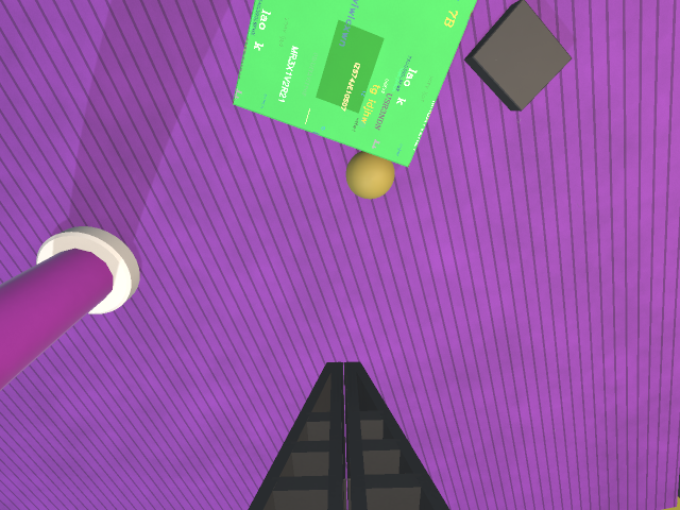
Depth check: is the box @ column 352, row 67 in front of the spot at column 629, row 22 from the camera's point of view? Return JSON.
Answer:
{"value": true}
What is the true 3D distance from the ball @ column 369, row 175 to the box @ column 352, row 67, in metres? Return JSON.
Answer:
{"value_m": 0.092}
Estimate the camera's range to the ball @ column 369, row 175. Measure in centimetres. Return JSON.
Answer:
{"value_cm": 29.7}
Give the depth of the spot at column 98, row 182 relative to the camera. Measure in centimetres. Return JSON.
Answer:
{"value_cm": 33.8}
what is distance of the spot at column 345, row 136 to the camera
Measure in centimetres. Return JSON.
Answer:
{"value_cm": 23.7}
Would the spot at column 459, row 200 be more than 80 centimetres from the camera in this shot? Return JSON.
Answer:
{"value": false}
